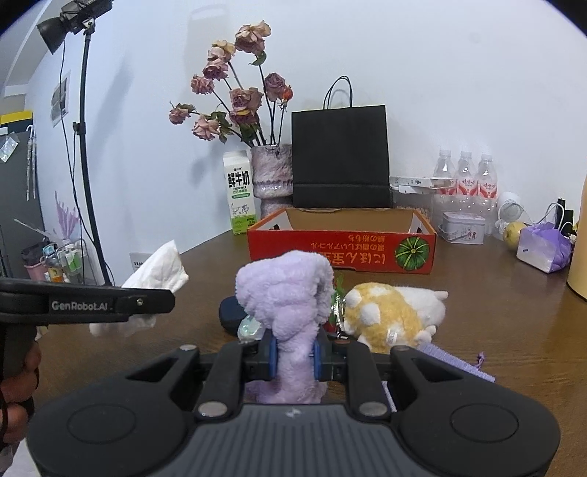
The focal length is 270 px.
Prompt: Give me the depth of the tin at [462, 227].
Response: 0.56 m

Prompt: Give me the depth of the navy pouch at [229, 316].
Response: 0.31 m

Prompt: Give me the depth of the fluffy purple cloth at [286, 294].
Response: 0.12 m

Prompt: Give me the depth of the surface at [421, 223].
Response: 0.51 m

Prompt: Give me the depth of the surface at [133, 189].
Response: 1.10 m

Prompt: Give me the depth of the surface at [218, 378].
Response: 0.07 m

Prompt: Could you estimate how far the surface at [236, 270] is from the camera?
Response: 0.51 m

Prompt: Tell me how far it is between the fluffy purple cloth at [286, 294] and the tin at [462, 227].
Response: 0.60 m

